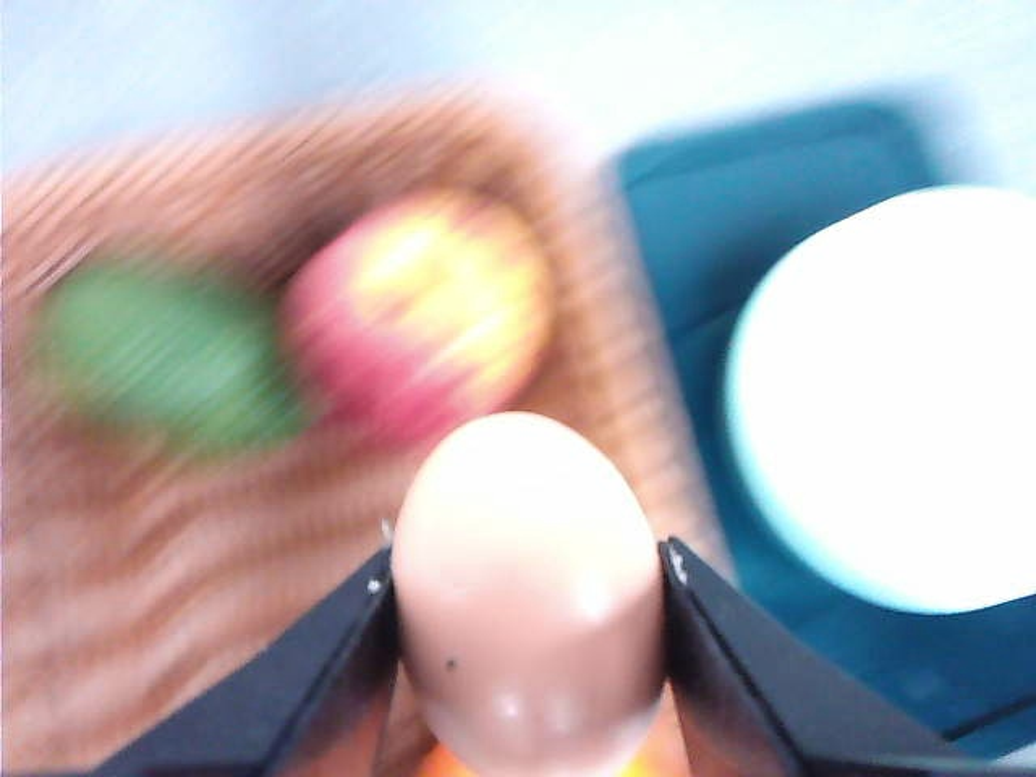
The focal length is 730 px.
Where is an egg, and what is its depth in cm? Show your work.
Position in the image: (526, 573)
Edge pixels: (399, 598), (661, 591)
Size in the image = √((661 - 399)² + (598 - 591)²) = 262 px
Real size ≈ 3.9 cm
Distance = focal length × real size / size in the image = 730 × 3.9 / 262 = 10.9 cm
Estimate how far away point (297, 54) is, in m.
0.312
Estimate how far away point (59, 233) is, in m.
0.228
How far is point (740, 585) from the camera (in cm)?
28.5
